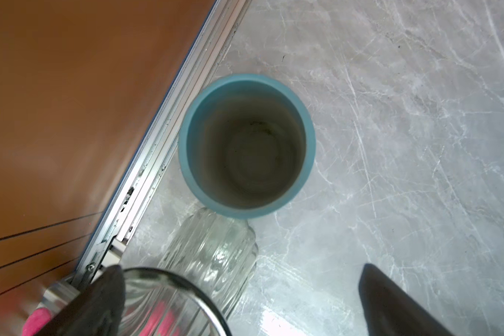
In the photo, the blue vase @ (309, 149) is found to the right of the gripper.
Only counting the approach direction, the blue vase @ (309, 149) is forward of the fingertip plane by 48 mm.
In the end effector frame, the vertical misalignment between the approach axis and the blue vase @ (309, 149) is 26 mm up.
